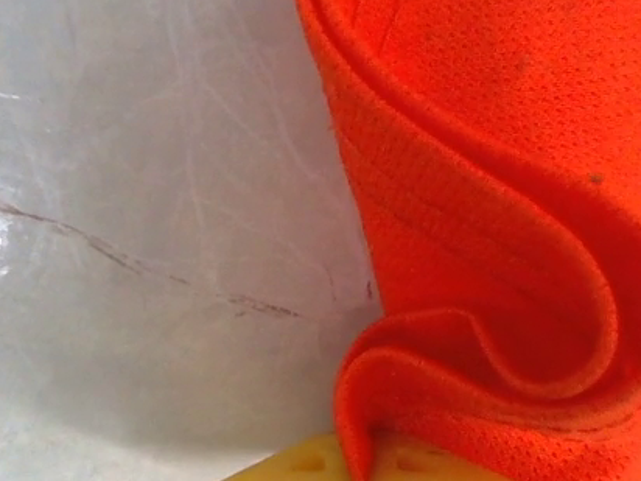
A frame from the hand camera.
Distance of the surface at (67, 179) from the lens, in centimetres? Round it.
8
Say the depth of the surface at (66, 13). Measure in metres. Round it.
0.07
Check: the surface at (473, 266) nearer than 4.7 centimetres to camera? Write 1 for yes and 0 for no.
0
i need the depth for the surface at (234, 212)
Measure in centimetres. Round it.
8
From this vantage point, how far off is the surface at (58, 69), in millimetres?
70
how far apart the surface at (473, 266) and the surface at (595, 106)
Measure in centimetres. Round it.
3
